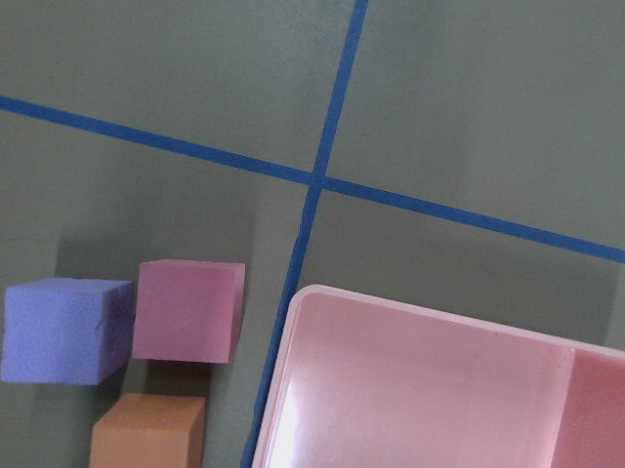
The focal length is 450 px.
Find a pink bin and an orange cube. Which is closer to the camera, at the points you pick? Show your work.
Pink bin: pixel (385, 382), depth ≈ 35.2 cm
Orange cube: pixel (150, 431), depth ≈ 28.3 cm
Depths: 28.3 < 35.2
Answer: orange cube
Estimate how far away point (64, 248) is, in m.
0.34
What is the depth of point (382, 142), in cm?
35.4
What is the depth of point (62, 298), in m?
0.28
